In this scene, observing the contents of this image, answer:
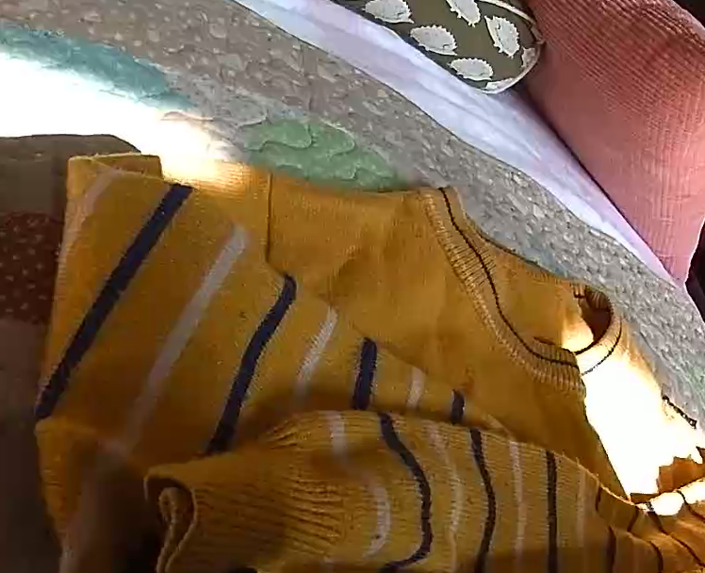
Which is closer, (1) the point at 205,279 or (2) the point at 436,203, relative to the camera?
(1) the point at 205,279

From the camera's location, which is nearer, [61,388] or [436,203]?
[61,388]

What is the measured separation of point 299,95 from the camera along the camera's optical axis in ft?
0.906

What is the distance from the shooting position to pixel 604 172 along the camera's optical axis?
22.45 inches

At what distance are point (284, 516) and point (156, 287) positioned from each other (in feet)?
0.209

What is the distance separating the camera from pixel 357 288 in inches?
8.28

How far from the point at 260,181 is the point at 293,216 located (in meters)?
0.017

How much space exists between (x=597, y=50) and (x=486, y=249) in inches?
10.87

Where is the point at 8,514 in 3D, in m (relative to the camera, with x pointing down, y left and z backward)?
(0.049, 0.076, -0.106)

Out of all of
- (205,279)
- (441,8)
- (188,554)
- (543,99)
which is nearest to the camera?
(188,554)

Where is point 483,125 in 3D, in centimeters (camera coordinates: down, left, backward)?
(-13.2, -11.0, -45.3)

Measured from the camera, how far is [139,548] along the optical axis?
0.101m

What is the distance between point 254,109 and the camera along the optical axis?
251 mm

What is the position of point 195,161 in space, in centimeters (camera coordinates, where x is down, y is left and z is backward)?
(-4.7, 5.4, -20.3)

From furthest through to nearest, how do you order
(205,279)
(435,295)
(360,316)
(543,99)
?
(543,99) → (435,295) → (360,316) → (205,279)

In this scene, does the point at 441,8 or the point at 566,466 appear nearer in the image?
the point at 566,466

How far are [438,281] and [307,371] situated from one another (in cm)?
9.8

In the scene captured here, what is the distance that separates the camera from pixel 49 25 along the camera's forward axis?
8.16 inches

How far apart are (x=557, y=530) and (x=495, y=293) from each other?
0.352 feet

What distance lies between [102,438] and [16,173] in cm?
10.1

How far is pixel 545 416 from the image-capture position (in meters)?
0.249

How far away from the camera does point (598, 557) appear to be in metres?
0.202

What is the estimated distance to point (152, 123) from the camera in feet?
0.689
